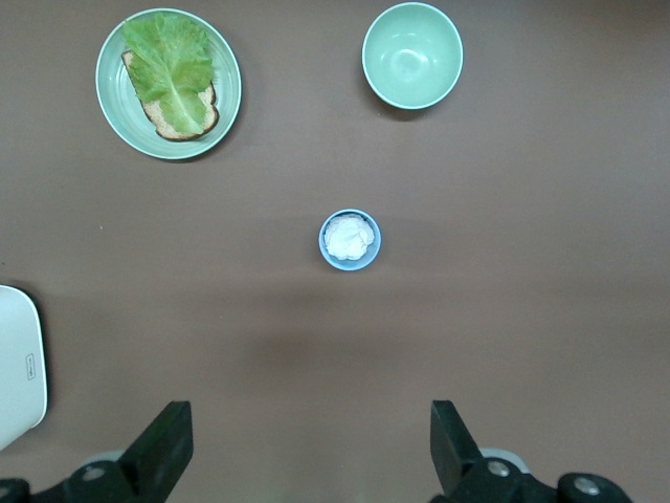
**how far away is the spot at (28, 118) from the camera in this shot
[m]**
0.582 meters.

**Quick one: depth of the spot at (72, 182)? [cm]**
The spot at (72, 182) sits about 59.7 centimeters away.

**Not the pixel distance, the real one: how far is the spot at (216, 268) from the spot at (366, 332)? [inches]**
Approximately 10.0 inches.

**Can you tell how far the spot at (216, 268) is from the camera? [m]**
I'd estimate 0.622 meters.

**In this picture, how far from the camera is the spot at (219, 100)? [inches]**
I'd estimate 22.9 inches.

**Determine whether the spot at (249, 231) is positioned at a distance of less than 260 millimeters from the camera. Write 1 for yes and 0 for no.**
0

